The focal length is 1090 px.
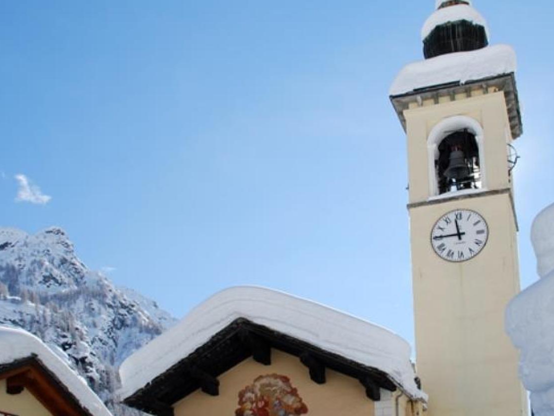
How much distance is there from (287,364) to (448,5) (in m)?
11.5

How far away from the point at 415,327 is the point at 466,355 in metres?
1.09

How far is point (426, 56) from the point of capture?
22.2 metres

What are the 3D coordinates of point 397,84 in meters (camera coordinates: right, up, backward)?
(2.31, 2.38, -20.95)

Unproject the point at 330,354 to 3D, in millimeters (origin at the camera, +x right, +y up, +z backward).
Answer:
(605, -1663, -12392)

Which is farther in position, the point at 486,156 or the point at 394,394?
the point at 486,156

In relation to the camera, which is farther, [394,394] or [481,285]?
[481,285]

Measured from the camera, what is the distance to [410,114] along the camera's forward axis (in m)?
20.9

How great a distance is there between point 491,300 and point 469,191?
215cm

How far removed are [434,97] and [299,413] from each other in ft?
30.5

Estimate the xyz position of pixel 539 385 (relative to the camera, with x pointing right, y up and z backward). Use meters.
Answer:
(1.02, -0.69, -4.21)

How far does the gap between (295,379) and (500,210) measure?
7.29 m

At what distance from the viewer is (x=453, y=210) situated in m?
19.5

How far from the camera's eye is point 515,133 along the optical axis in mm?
21461

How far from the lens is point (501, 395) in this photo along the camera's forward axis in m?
17.8

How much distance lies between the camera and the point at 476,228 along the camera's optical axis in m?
19.3

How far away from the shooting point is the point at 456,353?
724 inches

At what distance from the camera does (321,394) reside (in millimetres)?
13029

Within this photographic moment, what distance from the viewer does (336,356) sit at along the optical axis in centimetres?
1232

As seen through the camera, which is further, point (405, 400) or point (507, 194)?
point (507, 194)

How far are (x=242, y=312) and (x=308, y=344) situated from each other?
886mm
